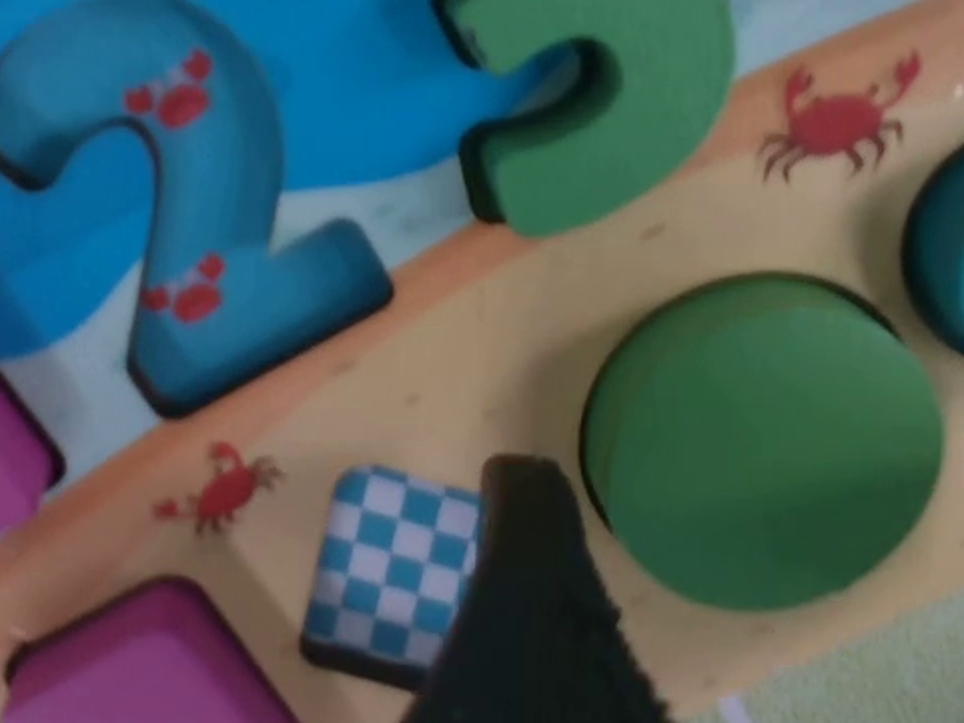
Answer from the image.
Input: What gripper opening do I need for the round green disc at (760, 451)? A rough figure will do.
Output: 3 centimetres
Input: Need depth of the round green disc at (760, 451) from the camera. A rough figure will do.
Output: 12 centimetres
